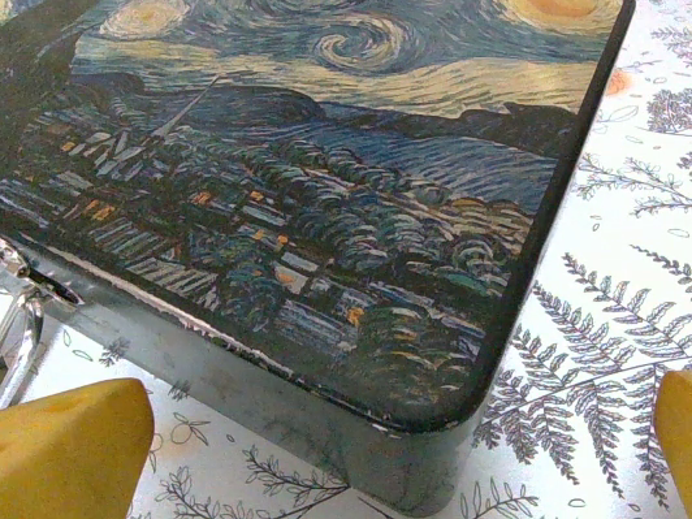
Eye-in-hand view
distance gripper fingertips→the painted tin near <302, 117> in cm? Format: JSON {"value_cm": 8}
